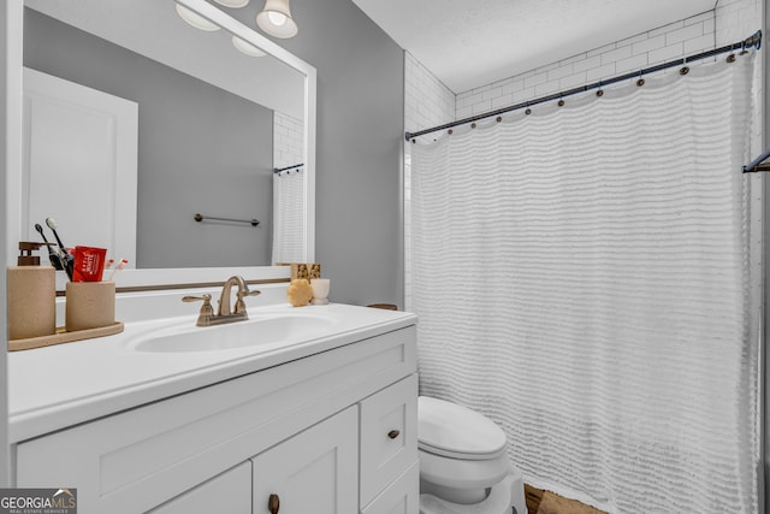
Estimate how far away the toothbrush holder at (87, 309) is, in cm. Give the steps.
Opposite edges: (65, 306), (115, 306)
Real span across the line of sight ≈ 12.4 cm
Span in the image = 115 - 65 = 50 px
Focal length ≈ 340 px
Distance = focal length · real span / span in the image = 340 · 12.4 / 50 = 84.3 cm
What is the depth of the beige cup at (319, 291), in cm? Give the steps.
Opposite edges: (320, 278), (320, 305)
Real span across the line of sight ≈ 11.1 cm
Span in the image = 305 - 278 = 27 px
Distance = focal length · real span / span in the image = 340 · 11.1 / 27 = 139.8 cm
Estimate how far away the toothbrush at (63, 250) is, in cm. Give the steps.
Opposite edges: (47, 217), (72, 280)
Real span across the line of sight ≈ 17.0 cm
Span in the image = √((72 - 47)² + (280 - 217)²) = 68 px
Distance = focal length · real span / span in the image = 340 · 17.0 / 68 = 85.0 cm
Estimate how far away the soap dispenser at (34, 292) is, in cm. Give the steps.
Opposite edges: (29, 254), (29, 339)
Real span across the line of sight ≈ 18.8 cm
Span in the image = 339 - 254 = 85 px
Distance = focal length · real span / span in the image = 340 · 18.8 / 85 = 75.2 cm
